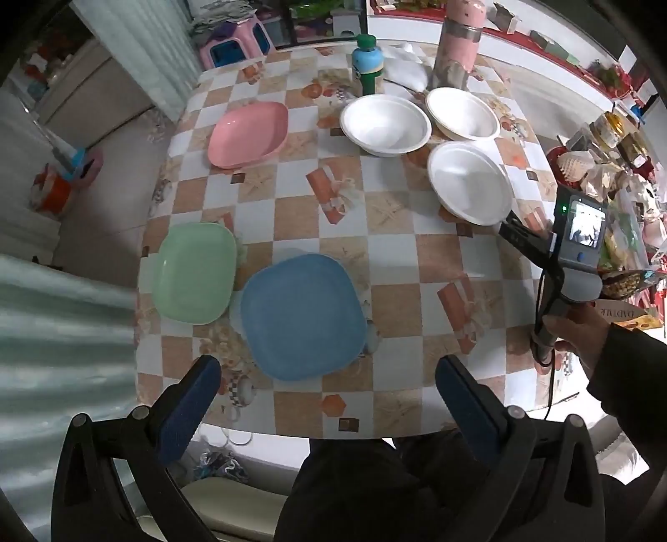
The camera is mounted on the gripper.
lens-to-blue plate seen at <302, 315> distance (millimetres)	308
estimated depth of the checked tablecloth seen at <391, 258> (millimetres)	310
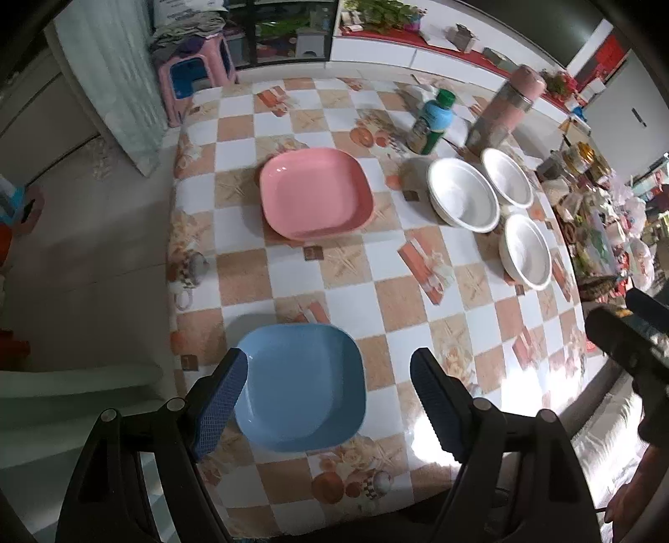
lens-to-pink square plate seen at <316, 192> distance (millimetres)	330
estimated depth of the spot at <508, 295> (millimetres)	333
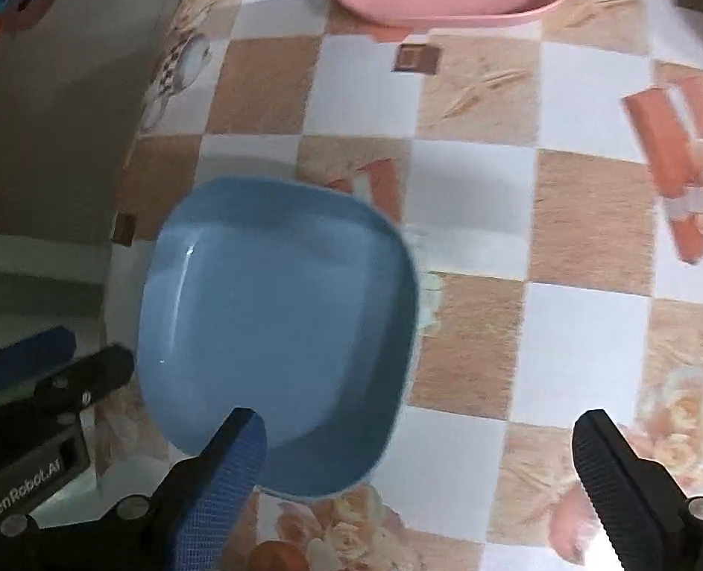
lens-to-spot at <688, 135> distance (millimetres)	174
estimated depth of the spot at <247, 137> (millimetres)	243
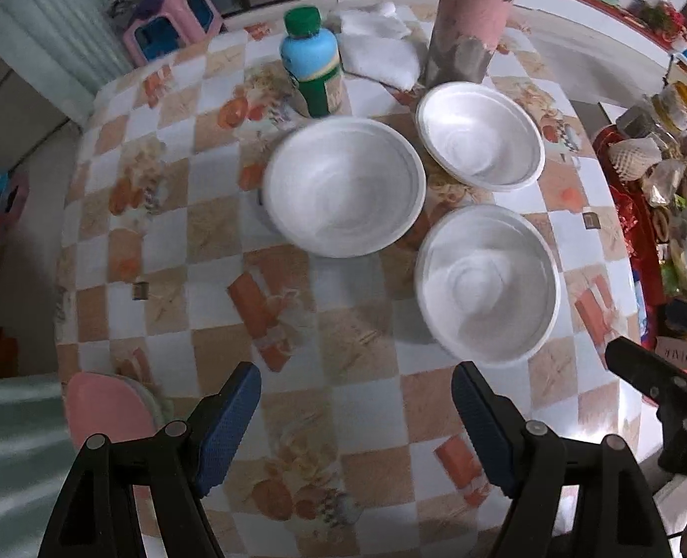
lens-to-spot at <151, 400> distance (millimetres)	234
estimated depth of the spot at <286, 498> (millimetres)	231
